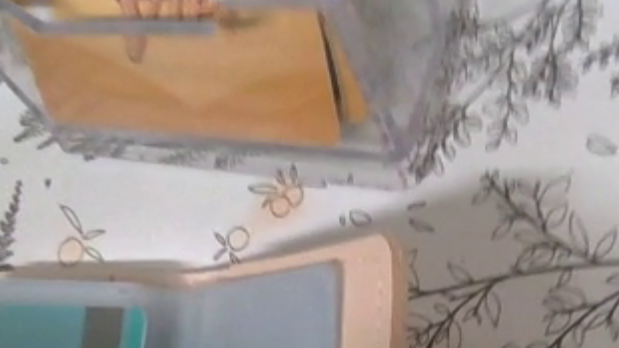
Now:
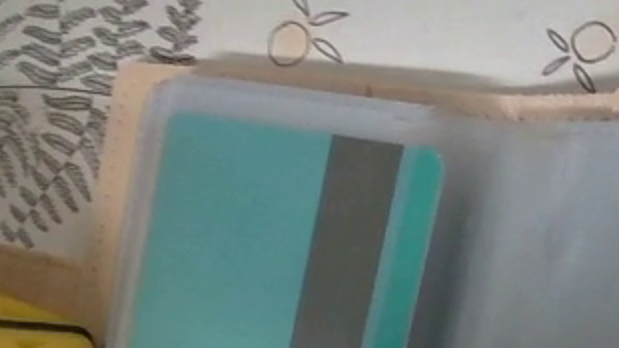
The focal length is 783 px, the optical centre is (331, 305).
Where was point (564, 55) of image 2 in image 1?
[223, 247]
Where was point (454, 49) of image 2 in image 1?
[165, 248]
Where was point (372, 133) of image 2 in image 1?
[109, 302]
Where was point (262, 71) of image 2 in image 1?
[53, 271]
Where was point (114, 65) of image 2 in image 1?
out of view
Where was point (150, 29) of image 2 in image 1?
out of view
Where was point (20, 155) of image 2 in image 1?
out of view
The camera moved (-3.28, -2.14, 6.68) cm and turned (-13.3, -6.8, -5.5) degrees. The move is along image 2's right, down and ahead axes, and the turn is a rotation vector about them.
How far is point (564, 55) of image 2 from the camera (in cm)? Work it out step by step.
In image 1: (223, 247)
Lens distortion: small
With the camera's turn undone = (223, 247) rotated by (13.3, 6.8, 5.5) degrees = (329, 53)
Disparity in x = 329 - 564 = -235 px
Pixels from centre = 329 - 331 = -2 px
Depth = (focal length × move right - pixels from centre × move ahead) / disparity = (783 × (-3.28) - (-2) × 6.68) / (-235) = (-2568.24 - (-13.36)) / (-235) = -2554.88 / (-235) = 10.9 cm
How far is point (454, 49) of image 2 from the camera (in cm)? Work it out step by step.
In image 1: (165, 248)
Lens distortion: small
With the camera's turn undone = (165, 248) rotated by (13.3, 6.8, 5.5) degrees = (270, 50)
Disparity in x = 270 - 454 = -184 px
Pixels from centre = 270 - 331 = -61 px
Depth = (focal length × move right - pixels from centre × move ahead) / disparity = (783 × (-3.28) - (-61) × 6.68) / (-184) = (-2568.24 - (-407.48)) / (-184) = -2160.76 / (-184) = 11.7 cm
